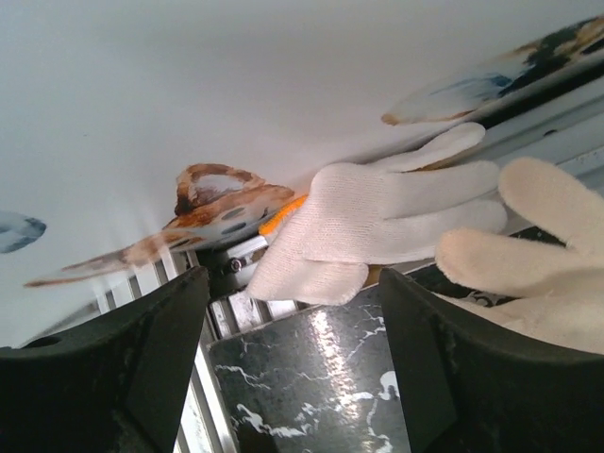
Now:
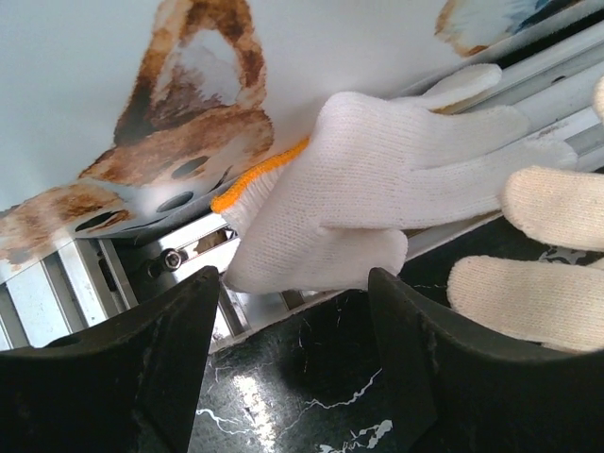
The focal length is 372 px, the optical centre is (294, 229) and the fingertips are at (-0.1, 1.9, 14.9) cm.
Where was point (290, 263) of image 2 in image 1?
[284, 283]
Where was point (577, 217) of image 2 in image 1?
[489, 269]
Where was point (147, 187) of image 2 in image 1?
[207, 225]
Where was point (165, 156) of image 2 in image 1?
[211, 213]
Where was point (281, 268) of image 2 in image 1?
[279, 285]
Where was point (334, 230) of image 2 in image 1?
[316, 263]
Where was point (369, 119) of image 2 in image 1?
[347, 184]
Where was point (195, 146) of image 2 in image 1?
[230, 206]
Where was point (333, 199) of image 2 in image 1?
[315, 242]
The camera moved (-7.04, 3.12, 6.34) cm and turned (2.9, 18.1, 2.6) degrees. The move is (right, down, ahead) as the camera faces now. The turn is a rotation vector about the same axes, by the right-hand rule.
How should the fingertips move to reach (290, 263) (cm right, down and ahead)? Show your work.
Match in image 1: (284, 283)
Lens distortion: small
Without the rotation = (284, 283) rotated by (-2.9, -18.1, -2.6) degrees = (164, 310)
Disparity in x = 164 - 290 = -126 px
Pixels from centre = 164 - 294 = -130 px
Depth = (focal length · move right - pixels from centre · move ahead) / disparity = (372 · (-7.04) - (-130) · 6.34) / (-126) = (-2618.88 - (-824.2)) / (-126) = -1794.68 / (-126) = 14.2 cm
Right of the camera = (x - centre x) · depth / focal length = (290 - 294) · 14.2 / 372 = -0.2 cm
Down from the camera = (y - centre y) · depth / focal length = (263 - 229) · 14.2 / 372 = 1.3 cm
From the fingertips = (right, down, depth) - fingertips = (-0.2, 1.3, 14.2) - (-0.1, 1.9, 14.9) = (-0.1, -0.6, -0.7) cm
Would closing now pinch that exact spot? yes
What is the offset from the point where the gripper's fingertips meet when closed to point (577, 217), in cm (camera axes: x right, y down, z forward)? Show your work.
Match in image 1: (489, 269)
Lens distortion: small
Without the rotation = (489, 269) rotated by (-2.9, -18.1, -2.6) degrees = (359, 278)
Disparity in x = 359 - 577 = -218 px
Pixels from centre = 359 - 294 = 65 px
Depth = (focal length · move right - pixels from centre · move ahead) / disparity = (372 · (-7.04) - 65 · 6.34) / (-218) = (-2618.88 - 412.1) / (-218) = -3030.98 / (-218) = 13.9 cm
Right of the camera = (x - centre x) · depth / focal length = (577 - 294) · 13.9 / 372 = 10.6 cm
Down from the camera = (y - centre y) · depth / focal length = (217 - 229) · 13.9 / 372 = -0.4 cm
From the fingertips = (right, down, depth) - fingertips = (10.6, -0.4, 13.9) - (-0.1, 1.9, 14.9) = (10.7, -2.3, -1.0) cm
Would closing now pinch that exact spot? no
